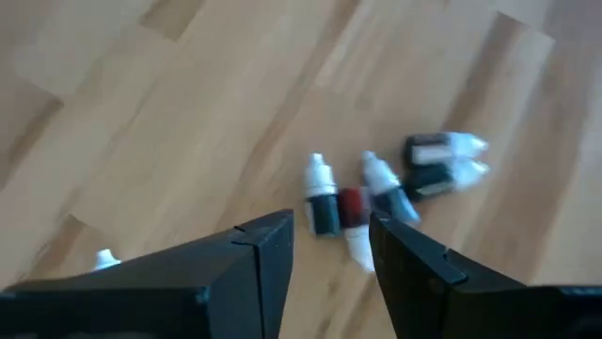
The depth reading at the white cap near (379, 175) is 17 cm.
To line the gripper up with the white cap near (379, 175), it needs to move 3 cm to the right.
